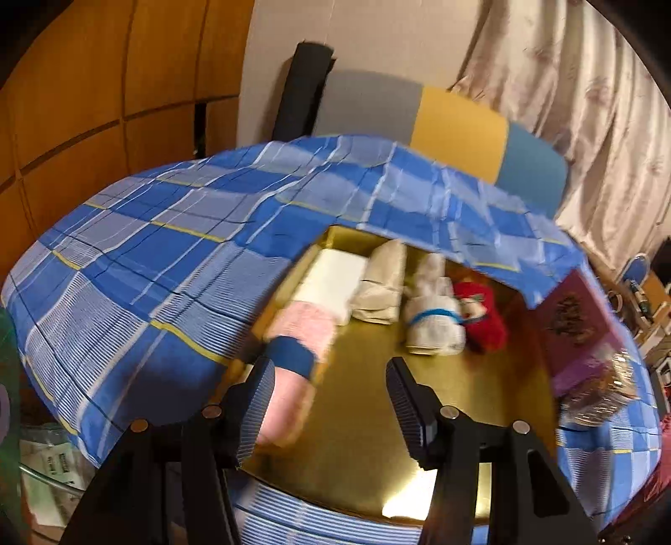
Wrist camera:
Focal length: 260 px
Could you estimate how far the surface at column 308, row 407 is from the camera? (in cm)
17.2 cm
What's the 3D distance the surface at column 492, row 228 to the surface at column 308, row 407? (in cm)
67.3 cm
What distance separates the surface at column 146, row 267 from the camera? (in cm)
27.2 cm
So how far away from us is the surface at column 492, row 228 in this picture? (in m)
0.589 m
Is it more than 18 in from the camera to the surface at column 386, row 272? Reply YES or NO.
NO
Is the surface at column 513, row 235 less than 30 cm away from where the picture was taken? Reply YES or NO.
NO
